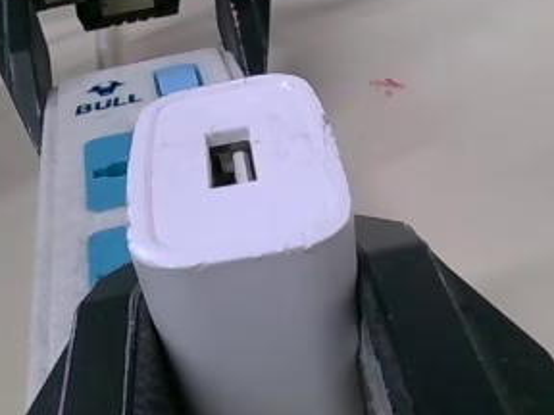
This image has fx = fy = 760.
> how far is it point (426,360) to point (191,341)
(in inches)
0.9 inches
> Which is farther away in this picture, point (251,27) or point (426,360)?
Point (251,27)
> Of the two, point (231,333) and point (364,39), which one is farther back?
Point (364,39)
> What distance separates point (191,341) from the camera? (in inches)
2.9 inches
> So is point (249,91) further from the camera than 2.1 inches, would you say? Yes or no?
Yes
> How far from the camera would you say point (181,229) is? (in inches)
2.9 inches
